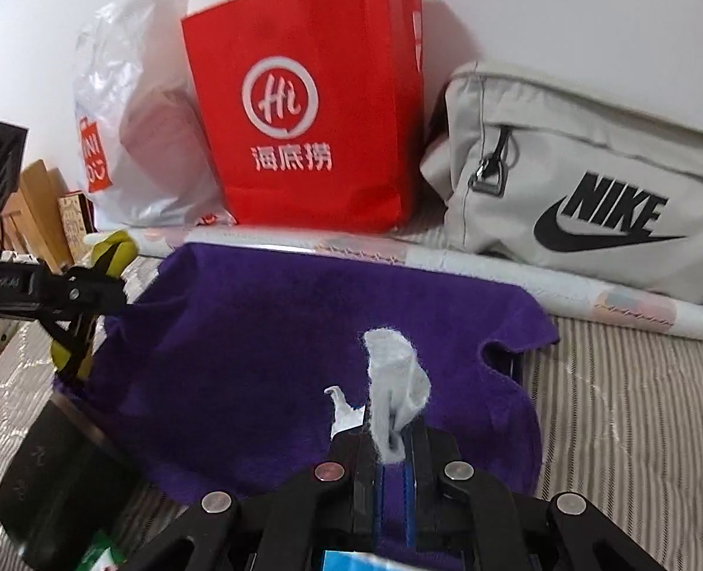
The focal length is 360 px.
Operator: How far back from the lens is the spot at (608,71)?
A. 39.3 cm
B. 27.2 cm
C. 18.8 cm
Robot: B
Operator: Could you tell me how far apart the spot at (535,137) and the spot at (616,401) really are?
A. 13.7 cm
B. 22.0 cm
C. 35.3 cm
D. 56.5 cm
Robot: B
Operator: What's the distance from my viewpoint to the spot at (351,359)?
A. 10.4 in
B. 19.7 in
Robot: A
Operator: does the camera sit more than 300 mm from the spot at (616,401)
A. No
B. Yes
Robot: A
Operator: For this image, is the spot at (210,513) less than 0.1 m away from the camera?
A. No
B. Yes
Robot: B
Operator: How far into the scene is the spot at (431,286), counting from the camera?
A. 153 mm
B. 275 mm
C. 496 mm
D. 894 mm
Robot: B
